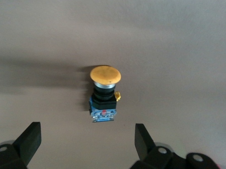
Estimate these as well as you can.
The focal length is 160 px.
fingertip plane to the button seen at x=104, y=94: 4.7 cm
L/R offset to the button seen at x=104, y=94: Right by 1.8 cm
